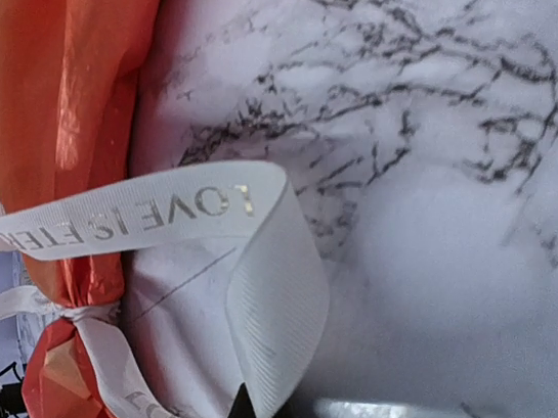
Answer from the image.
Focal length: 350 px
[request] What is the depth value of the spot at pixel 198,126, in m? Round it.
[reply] ~0.12 meters.
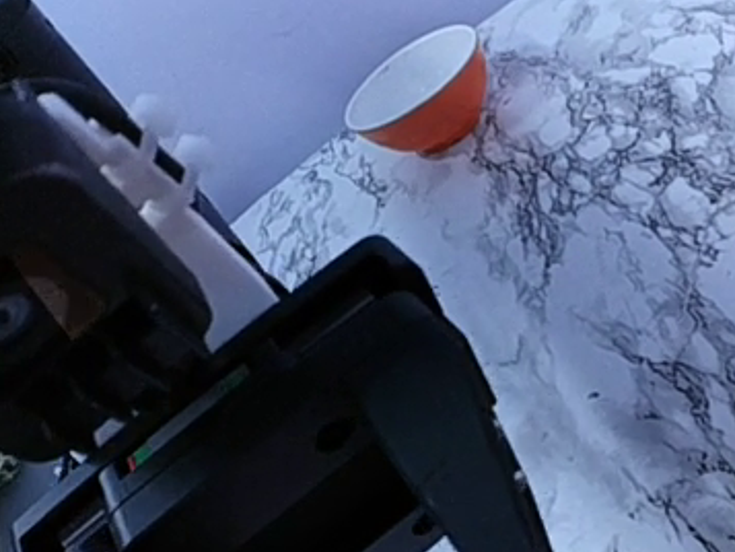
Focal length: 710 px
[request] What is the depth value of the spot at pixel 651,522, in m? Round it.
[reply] ~0.24 meters.
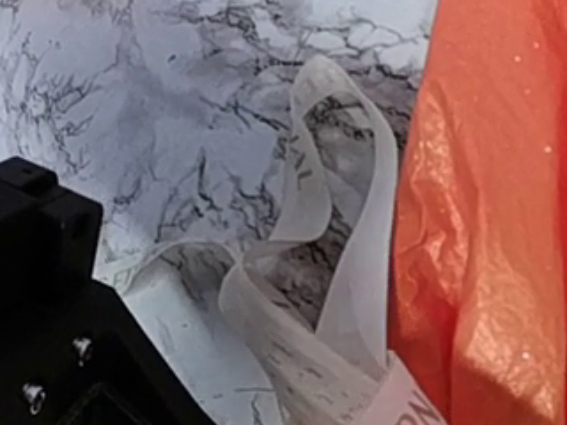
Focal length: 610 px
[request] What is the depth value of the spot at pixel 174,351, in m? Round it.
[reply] ~0.24 meters.
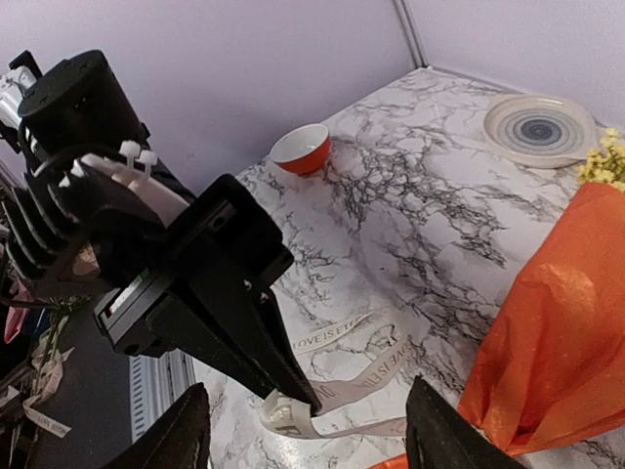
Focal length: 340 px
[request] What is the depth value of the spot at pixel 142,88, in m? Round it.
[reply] ~0.62 meters.
